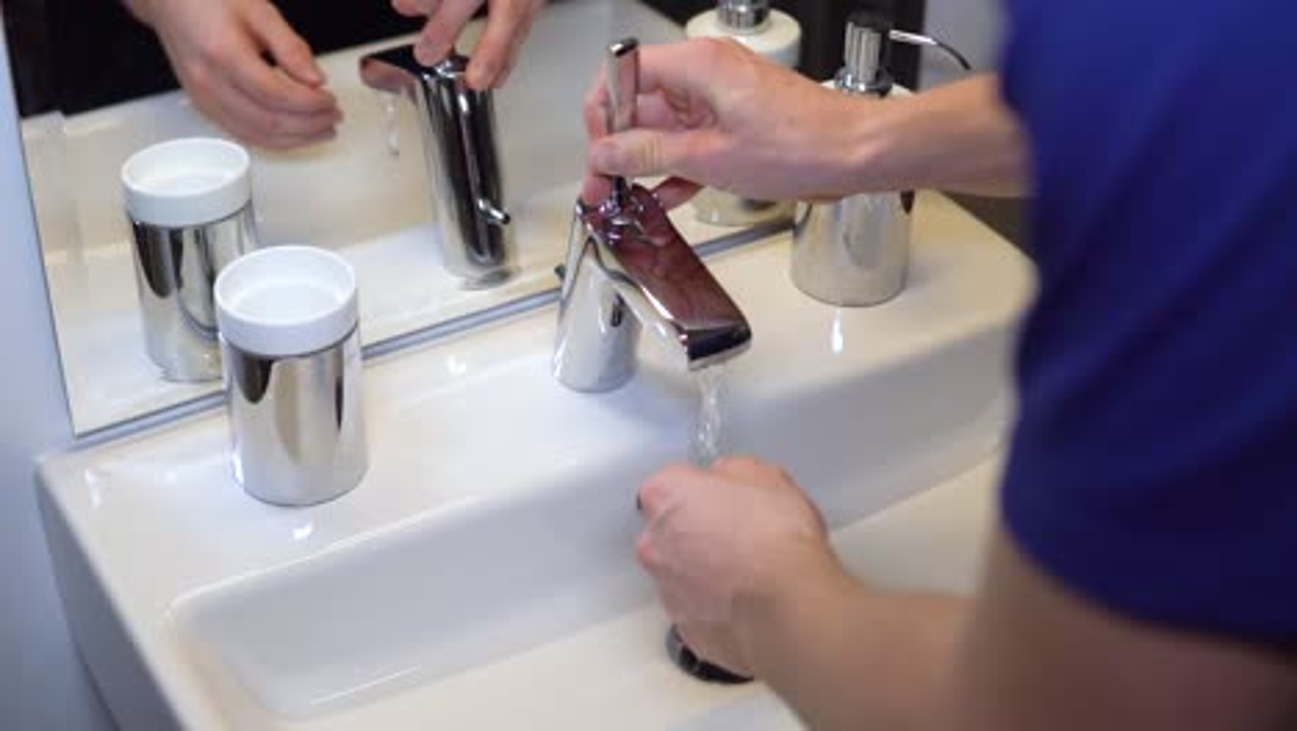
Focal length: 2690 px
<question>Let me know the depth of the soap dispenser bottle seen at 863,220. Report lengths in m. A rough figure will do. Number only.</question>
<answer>1.44</answer>
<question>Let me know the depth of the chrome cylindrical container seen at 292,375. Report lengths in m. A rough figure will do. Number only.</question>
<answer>1.27</answer>
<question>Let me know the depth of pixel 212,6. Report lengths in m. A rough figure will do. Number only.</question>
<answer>1.33</answer>
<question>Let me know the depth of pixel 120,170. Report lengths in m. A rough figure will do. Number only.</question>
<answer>1.33</answer>
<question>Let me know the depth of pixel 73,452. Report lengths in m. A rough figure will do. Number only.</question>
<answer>1.34</answer>
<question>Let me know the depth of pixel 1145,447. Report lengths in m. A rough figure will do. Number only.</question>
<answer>0.89</answer>
